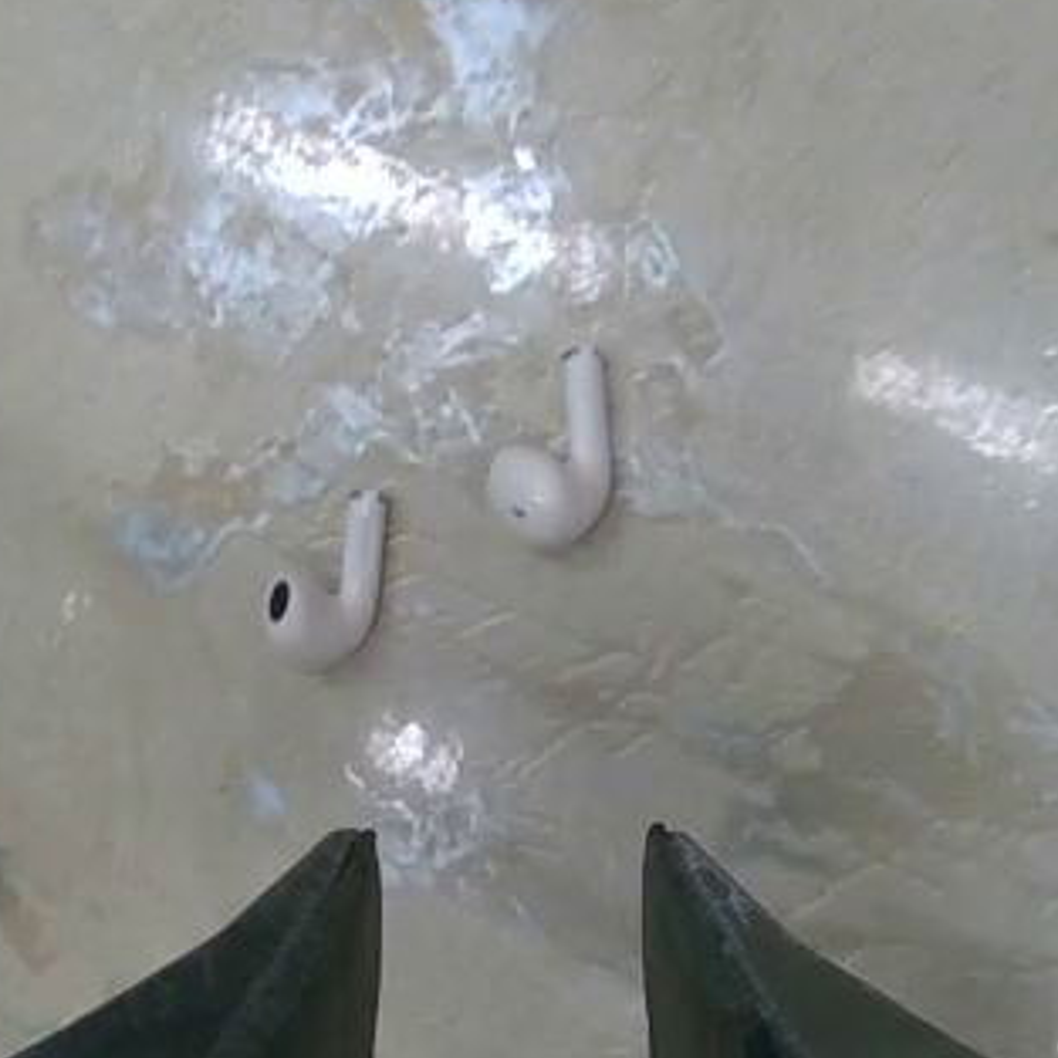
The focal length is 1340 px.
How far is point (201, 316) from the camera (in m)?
0.226
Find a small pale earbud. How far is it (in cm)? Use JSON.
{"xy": [545, 495], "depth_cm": 19.9}
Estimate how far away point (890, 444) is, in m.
0.197
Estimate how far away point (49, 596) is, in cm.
23.9
